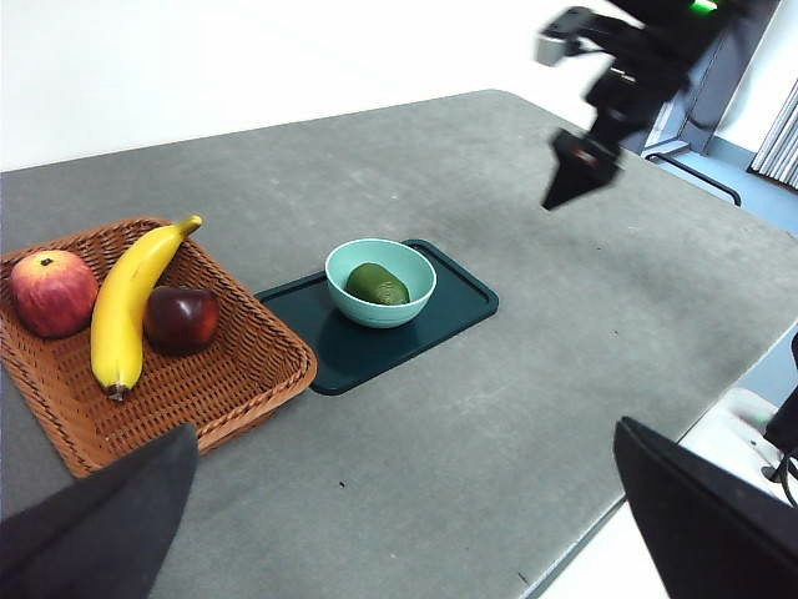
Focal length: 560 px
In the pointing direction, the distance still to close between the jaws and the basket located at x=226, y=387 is 35.2 cm.
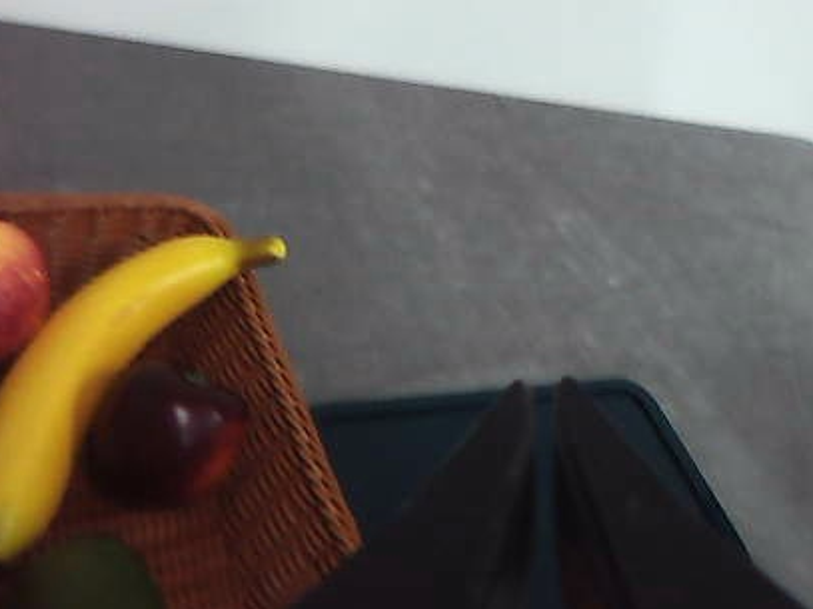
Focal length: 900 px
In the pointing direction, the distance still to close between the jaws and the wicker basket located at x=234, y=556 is 23.1 cm.
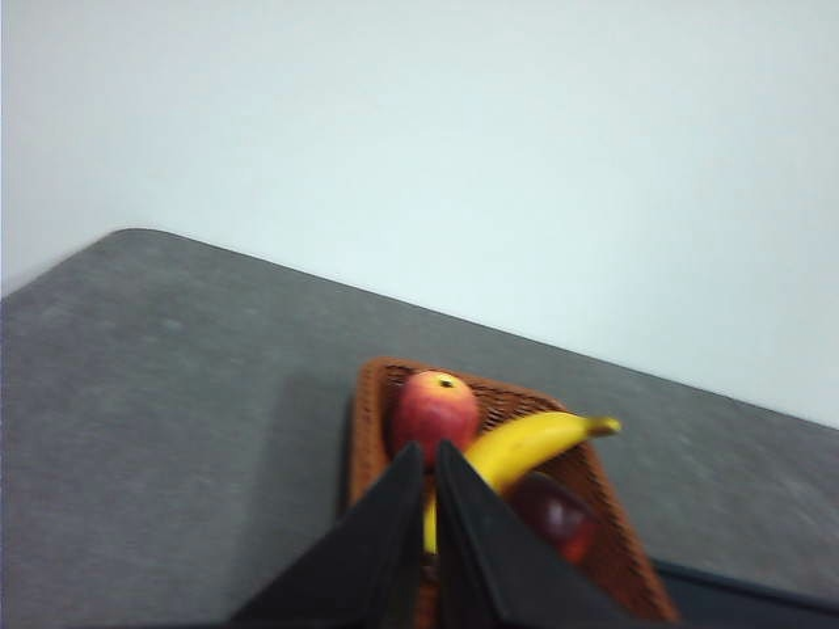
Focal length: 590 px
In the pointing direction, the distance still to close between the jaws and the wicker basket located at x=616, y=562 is 20.4 cm.
